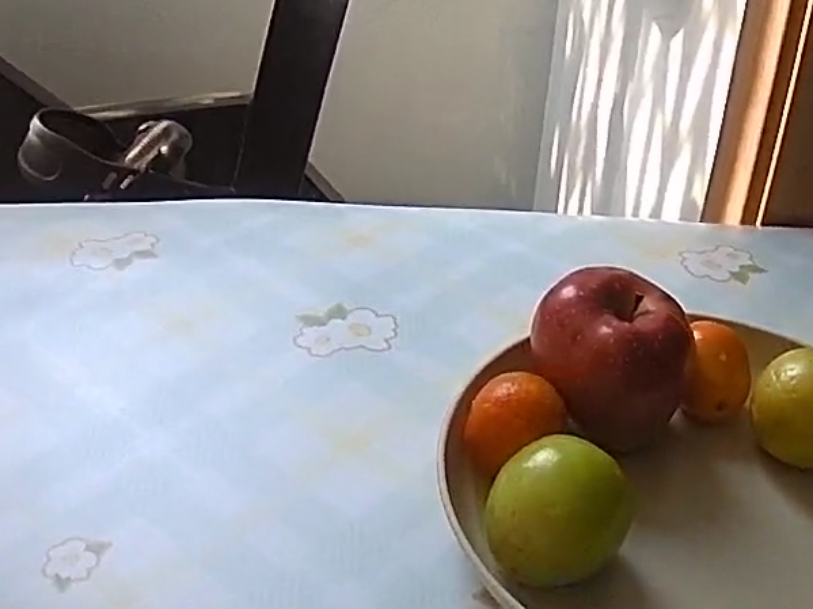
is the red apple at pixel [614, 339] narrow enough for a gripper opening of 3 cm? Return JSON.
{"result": false}
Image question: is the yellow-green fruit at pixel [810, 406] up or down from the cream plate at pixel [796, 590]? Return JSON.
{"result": "up"}
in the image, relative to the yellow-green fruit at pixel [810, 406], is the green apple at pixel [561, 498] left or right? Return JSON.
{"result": "left"}
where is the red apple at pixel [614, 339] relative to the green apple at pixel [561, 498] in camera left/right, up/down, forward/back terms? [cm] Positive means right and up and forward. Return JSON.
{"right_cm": 2.2, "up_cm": 5.3, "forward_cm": 3.8}
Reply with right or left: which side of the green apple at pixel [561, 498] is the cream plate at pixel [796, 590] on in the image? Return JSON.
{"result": "right"}
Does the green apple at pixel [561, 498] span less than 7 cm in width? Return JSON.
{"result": true}
